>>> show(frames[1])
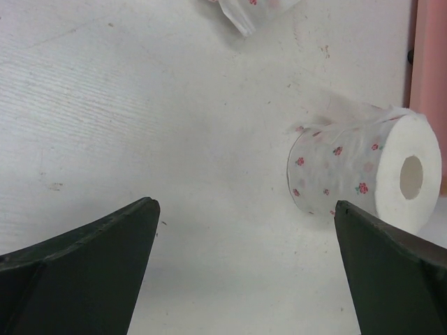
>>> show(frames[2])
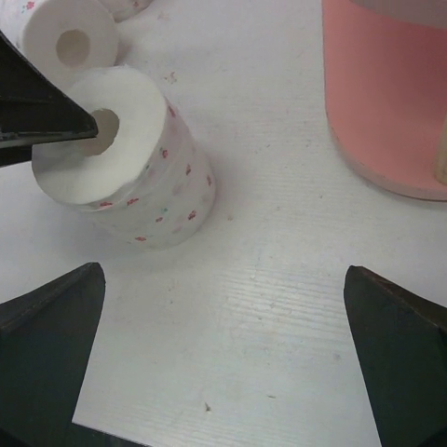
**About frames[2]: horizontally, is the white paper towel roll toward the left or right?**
left

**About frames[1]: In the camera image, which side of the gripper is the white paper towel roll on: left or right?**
right

